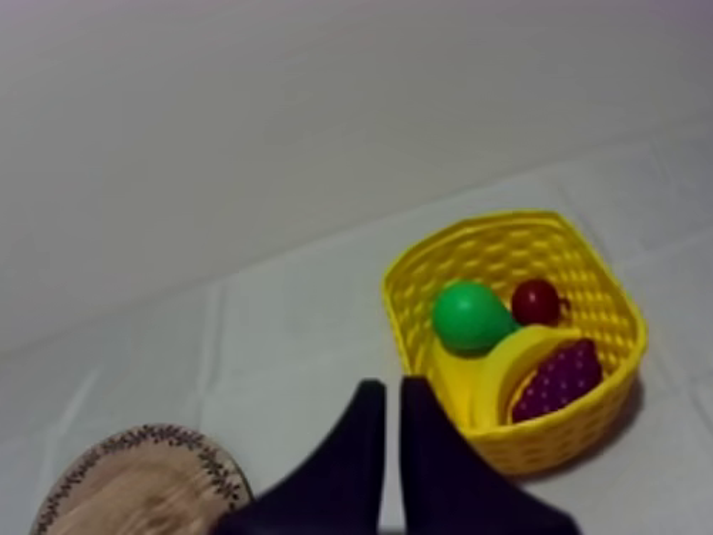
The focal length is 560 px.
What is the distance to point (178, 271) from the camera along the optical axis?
0.745 metres

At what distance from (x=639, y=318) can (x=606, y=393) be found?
65 millimetres

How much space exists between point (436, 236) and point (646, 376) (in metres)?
0.228

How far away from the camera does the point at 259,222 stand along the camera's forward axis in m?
0.714

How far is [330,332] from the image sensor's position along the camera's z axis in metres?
0.603

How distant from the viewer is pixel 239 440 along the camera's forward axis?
20.92 inches

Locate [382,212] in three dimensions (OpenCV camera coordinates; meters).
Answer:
(0.033, -0.071, 0.721)

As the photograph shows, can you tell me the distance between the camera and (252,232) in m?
0.721

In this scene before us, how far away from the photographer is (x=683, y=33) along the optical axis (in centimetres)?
59.4

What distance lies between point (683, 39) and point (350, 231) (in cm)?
52.5

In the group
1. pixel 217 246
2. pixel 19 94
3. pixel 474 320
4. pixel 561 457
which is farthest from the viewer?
pixel 217 246

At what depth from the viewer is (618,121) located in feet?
2.196

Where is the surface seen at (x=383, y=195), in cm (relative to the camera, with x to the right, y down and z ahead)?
(3.4, -9.2, 70.8)

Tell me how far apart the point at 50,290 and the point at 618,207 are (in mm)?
788

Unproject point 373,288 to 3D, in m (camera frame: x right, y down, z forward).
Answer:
(0.020, 0.023, 0.632)

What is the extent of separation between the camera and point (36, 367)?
747mm

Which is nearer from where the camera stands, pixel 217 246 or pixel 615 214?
pixel 615 214

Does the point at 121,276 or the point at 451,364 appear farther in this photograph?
the point at 121,276

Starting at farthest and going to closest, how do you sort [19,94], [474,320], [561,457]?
[19,94]
[474,320]
[561,457]

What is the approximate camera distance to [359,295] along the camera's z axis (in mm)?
631

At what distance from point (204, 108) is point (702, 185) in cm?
60.4

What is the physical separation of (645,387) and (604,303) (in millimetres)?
87

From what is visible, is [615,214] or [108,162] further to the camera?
[108,162]
